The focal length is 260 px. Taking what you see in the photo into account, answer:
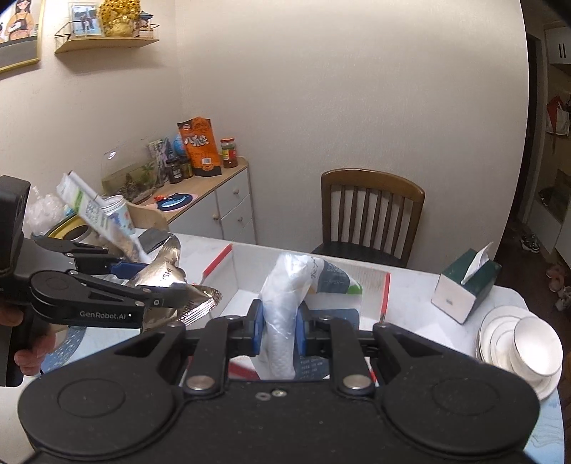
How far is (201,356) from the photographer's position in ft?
0.22

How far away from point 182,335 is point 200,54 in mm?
1356

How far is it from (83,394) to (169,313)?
192 millimetres

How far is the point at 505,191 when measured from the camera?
86.3 centimetres

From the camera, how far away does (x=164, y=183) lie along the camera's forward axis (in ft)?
3.54

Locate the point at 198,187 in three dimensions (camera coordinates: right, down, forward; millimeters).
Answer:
(-315, -219, 990)

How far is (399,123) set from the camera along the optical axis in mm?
921

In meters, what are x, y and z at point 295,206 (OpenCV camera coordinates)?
(0.076, -0.179, 1.285)

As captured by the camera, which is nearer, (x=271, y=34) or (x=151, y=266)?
(x=151, y=266)

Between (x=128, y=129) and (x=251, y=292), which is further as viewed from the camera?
(x=128, y=129)

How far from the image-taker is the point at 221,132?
46.99 inches

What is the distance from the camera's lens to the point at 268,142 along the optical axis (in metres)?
1.15

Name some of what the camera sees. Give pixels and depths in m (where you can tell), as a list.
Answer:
- white plastic tissue pack (286, 307): 0.130 m
- bowl (521, 346)
- side cabinet (214, 200): 0.994 m
- green tissue box (468, 286): 0.374 m

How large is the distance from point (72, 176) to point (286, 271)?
71.2 centimetres

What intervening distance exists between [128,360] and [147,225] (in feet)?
2.65

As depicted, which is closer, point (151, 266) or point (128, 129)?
point (151, 266)

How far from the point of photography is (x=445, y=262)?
1154 mm

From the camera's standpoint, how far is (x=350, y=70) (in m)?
0.87
